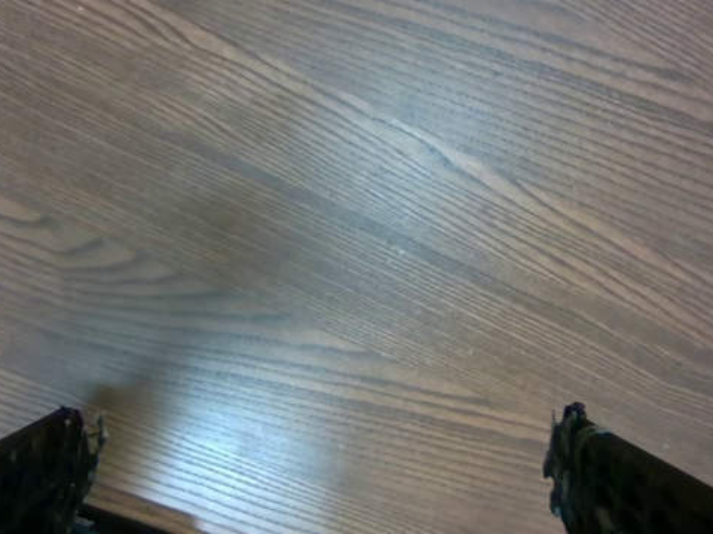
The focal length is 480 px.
Measure how far point (58, 344) and point (421, 511) are from each other. [millimeters] Return JSON. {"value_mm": 317}
How far does point (281, 248) sit from point (673, 328)? [millimeters] Return JSON. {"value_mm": 321}
depth check: point (58, 344) beyond point (635, 374)? Return JSON. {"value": false}
Please give distance of point (684, 416) from point (635, 374). [millimeters] Return JSON. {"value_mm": 62}
